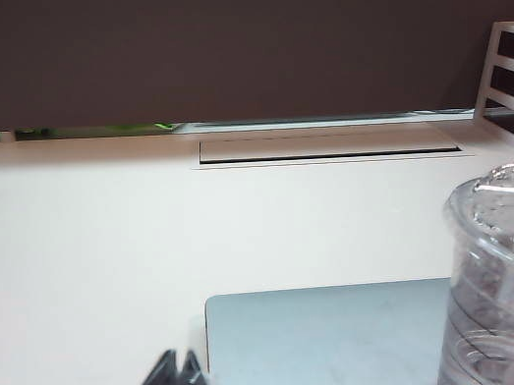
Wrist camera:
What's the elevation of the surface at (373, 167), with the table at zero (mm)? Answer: 0 millimeters
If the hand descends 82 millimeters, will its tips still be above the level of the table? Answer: yes
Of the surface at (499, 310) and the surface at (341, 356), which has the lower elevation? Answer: the surface at (341, 356)
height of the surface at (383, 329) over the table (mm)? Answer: 22 millimeters
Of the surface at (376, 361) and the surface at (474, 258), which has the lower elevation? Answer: the surface at (376, 361)
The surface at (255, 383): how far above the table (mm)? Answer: 22 millimeters
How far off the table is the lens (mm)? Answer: 243 millimeters
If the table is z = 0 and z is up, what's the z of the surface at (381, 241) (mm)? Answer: 0 millimeters
